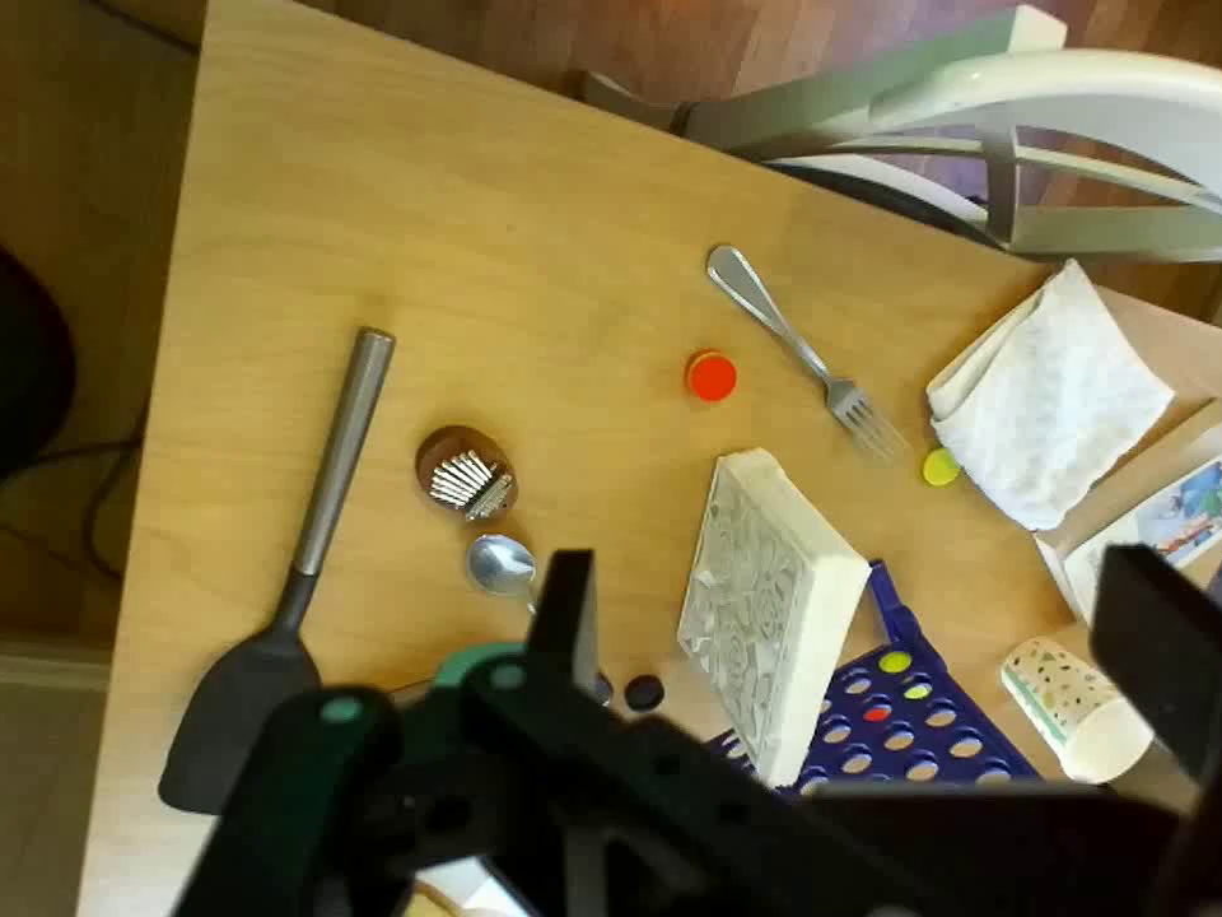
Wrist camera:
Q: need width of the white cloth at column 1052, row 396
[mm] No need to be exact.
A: 152mm.
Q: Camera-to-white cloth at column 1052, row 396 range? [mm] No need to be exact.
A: 701mm.
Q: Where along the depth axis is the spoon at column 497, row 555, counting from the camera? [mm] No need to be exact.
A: 626mm.
